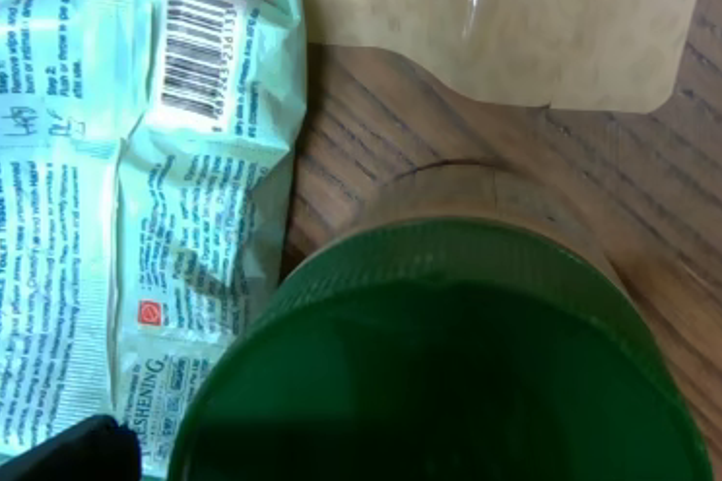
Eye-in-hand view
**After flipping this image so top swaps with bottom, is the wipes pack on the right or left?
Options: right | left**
left

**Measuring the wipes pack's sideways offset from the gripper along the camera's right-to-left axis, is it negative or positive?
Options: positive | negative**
positive

